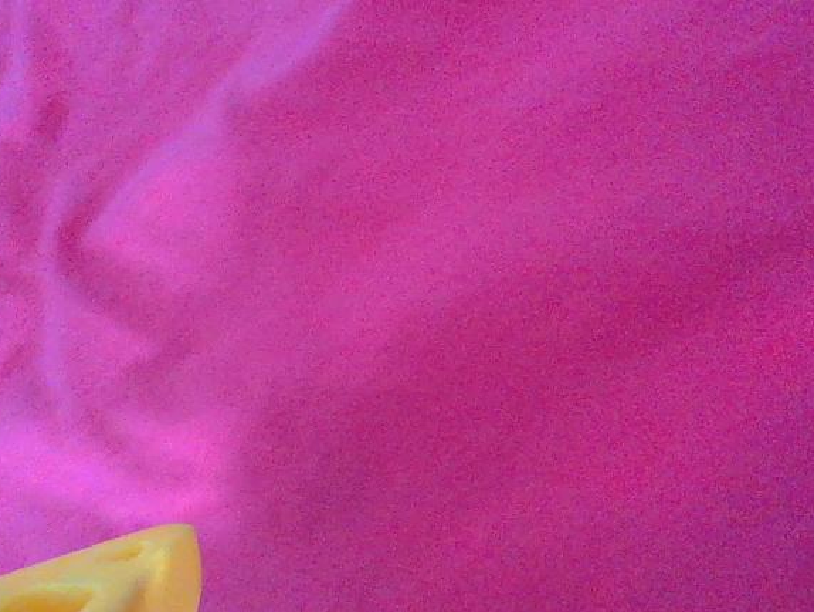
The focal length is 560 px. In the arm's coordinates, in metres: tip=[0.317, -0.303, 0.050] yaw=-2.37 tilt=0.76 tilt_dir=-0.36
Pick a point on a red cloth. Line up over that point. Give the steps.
Red cloth: pixel (419, 298)
Going straight down, the gripper lands at: (409, 534)
Gap right in the image ≈ 0.004 m
Gap up in the image ≈ 0.052 m
Image right, in the arm's axes = (cos(yaw), sin(yaw)) = (cos(-2.37), sin(-2.37)) = (-0.717, -0.697)
Image up, in the arm's axes = (-sin(yaw), cos(yaw)) = (0.697, -0.717)
Move = gap right · image right + gap up · image up = 0.004 · (-0.717, -0.697) + 0.052 · (0.697, -0.717) = (0.033, -0.040) m
Target = tip + move = (0.317, -0.303) + (0.033, -0.040) = (0.350, -0.343) m
Length of the move = √(0.033² + (-0.040)²) = 0.052 m
Lined up before moving (within 0.02 m)? 0.052 ≥ 0.02, so no
